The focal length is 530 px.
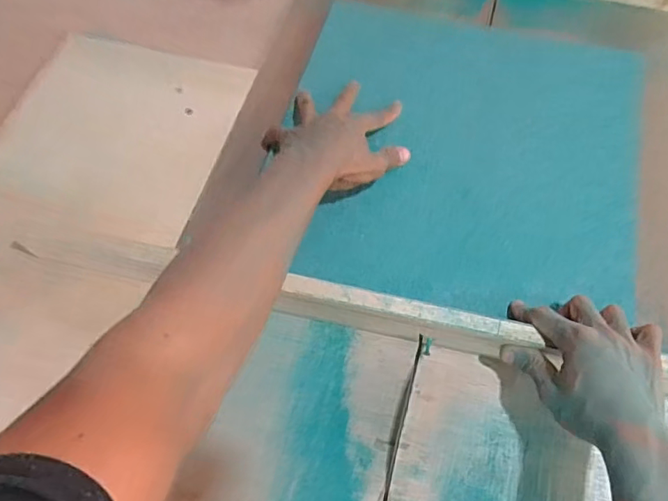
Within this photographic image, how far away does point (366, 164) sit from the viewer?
511 millimetres

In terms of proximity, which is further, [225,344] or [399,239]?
[399,239]

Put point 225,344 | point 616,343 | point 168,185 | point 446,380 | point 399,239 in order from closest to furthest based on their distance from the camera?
point 225,344, point 616,343, point 446,380, point 399,239, point 168,185

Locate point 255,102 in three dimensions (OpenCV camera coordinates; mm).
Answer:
(-85, -169, 643)

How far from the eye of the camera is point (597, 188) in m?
0.53

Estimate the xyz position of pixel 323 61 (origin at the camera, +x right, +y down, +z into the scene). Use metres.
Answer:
(-0.009, -0.220, 0.640)

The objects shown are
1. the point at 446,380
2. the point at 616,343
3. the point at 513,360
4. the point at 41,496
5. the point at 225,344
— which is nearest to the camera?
the point at 41,496

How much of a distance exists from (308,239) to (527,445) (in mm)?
280

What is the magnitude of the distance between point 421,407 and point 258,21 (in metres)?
0.53

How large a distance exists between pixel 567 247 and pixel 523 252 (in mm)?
45

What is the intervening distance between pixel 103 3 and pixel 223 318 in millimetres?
612

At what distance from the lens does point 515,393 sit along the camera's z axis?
0.47 metres

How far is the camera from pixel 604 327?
1.337 feet

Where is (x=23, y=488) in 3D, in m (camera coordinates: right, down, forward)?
(-0.102, 0.080, 0.196)

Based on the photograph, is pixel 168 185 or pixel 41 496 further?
pixel 168 185

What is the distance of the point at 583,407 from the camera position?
365 millimetres

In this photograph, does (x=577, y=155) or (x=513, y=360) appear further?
(x=577, y=155)

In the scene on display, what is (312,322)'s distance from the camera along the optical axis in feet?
1.74

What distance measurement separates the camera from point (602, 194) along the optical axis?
0.53 meters

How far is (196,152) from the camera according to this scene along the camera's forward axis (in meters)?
0.62

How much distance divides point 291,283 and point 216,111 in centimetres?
27.4

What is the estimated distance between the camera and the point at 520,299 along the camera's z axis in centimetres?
48.8

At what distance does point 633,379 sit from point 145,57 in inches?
25.34
